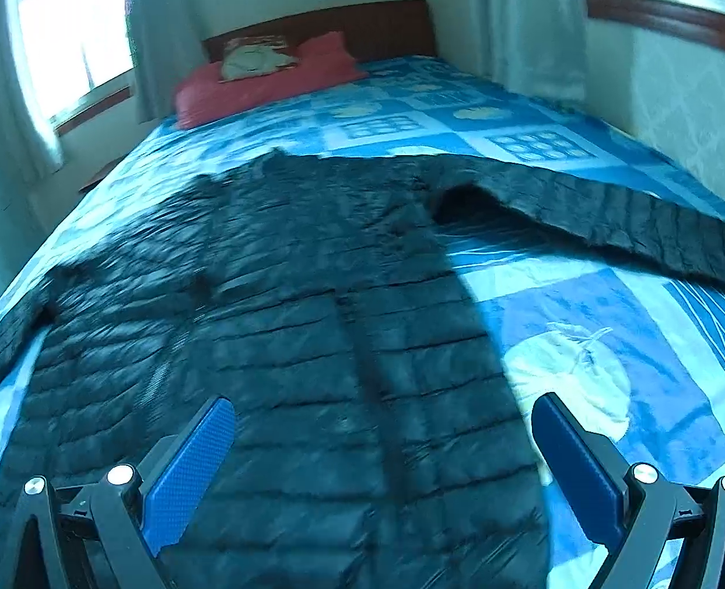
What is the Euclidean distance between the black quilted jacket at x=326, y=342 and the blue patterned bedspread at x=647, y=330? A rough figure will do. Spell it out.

Twenty-eight centimetres.

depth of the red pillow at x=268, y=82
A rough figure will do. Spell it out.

One hundred twenty-six centimetres.

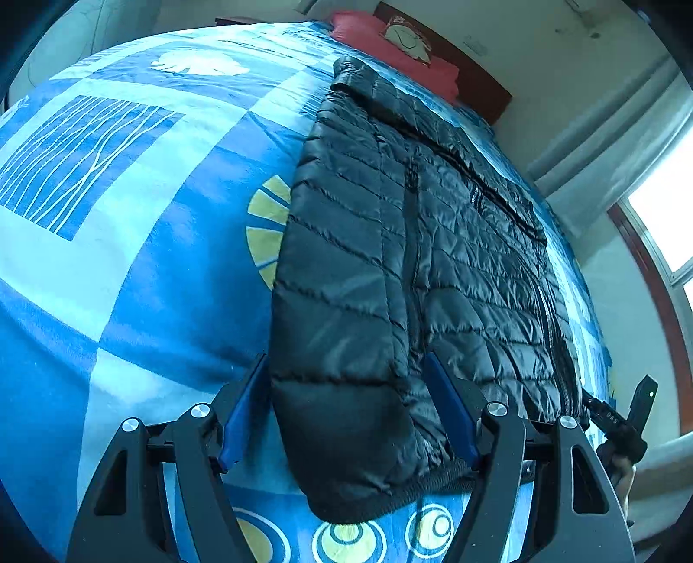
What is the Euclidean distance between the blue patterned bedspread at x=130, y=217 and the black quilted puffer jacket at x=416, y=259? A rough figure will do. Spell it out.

Eighteen centimetres.

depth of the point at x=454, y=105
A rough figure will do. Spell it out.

One hundred seventeen centimetres.

